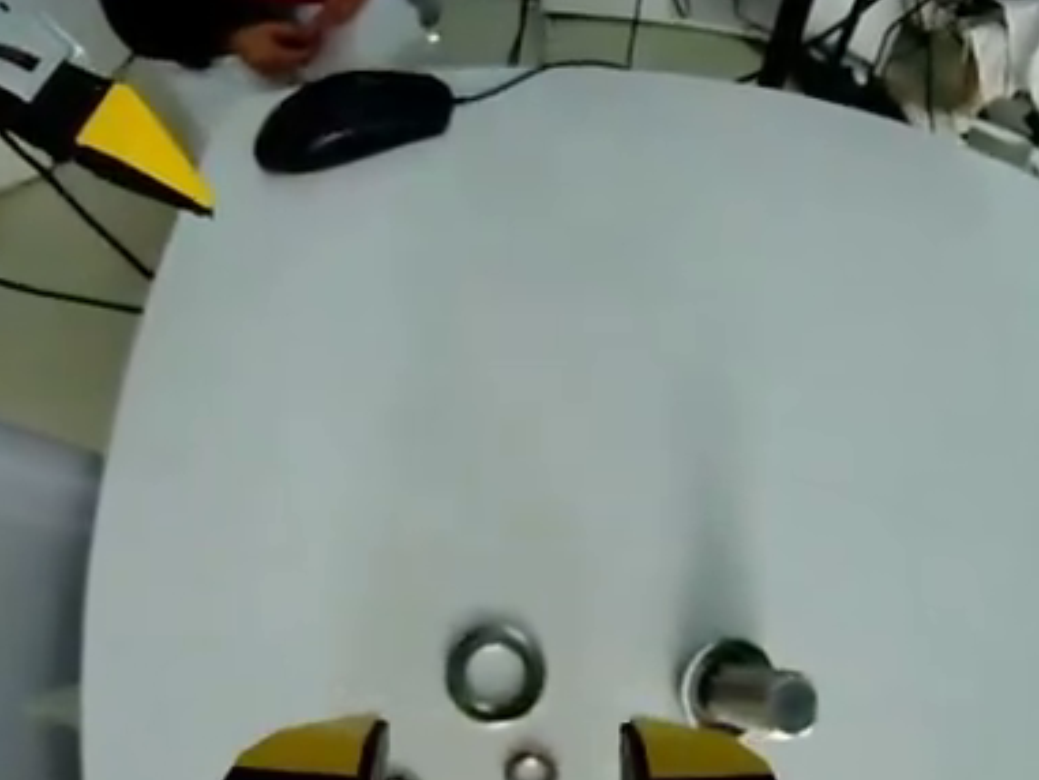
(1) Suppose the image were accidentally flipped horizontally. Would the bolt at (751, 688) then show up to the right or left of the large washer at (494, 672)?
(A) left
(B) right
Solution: (A)
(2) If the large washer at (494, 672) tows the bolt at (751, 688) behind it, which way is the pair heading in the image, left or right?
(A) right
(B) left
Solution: (B)
